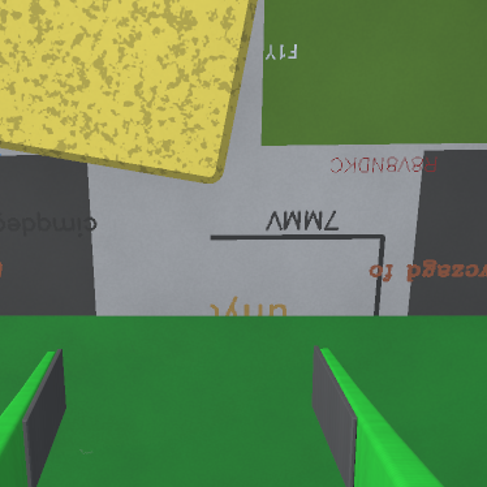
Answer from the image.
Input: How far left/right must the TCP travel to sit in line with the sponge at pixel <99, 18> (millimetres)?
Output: left 18
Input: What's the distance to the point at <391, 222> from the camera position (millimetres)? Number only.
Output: 139
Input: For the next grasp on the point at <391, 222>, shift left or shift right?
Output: right
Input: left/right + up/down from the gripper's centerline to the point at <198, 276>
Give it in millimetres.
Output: right 3 and up 23
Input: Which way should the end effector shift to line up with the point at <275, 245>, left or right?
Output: right
